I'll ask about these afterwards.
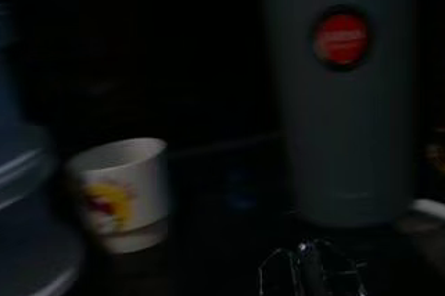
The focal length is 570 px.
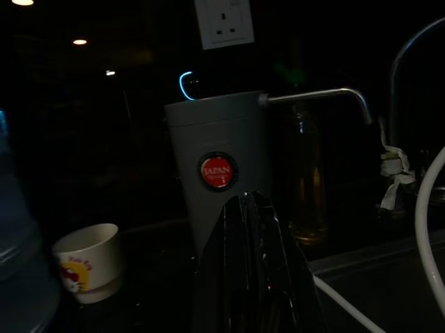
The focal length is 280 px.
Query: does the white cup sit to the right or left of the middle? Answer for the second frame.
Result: left
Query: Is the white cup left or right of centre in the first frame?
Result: left
